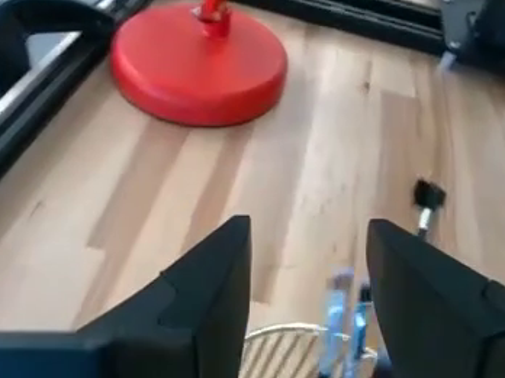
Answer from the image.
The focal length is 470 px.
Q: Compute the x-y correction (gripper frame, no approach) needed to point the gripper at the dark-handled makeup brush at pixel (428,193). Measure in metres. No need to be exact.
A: right by 0.10 m, down by 0.09 m
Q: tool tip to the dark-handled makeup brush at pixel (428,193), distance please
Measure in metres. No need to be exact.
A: 0.26 m
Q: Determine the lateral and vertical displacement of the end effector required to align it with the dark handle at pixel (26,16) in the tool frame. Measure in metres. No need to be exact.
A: left by 0.21 m, up by 0.04 m
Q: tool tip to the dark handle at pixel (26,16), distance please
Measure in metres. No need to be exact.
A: 0.35 m
